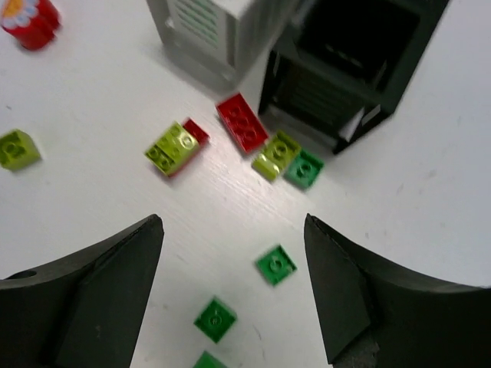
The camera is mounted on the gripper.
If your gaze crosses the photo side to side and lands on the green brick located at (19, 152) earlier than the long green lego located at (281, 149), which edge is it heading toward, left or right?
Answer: Right
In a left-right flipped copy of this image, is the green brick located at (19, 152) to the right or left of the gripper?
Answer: Right
